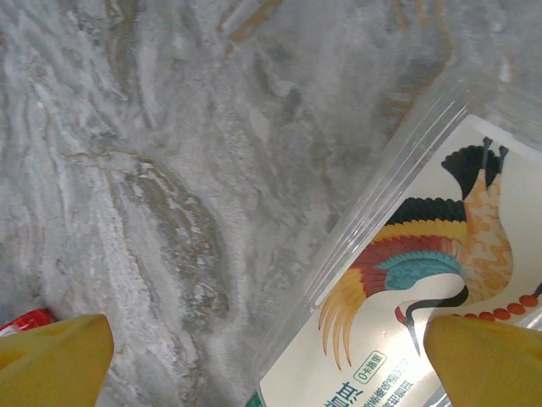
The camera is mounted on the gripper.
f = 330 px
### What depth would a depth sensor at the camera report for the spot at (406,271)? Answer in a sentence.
The spot at (406,271) is at a depth of 9.7cm.

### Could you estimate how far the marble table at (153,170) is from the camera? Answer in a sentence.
The image puts the marble table at (153,170) at a depth of 18.5cm.

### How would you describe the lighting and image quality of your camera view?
Fairly dim and slightly soft

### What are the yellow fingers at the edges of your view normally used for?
They are used for gripping and picking up objects.

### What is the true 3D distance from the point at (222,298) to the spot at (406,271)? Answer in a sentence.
As the crow flies, the point at (222,298) to the spot at (406,271) is 12.7cm.

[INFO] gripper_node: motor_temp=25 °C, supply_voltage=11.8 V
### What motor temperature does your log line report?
25 °C

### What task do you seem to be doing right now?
I seem to be reaching towards a clear plastic package decorated with a colourful bird.

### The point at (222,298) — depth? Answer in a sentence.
The camera is separated from the point at (222,298) by 19.7cm.

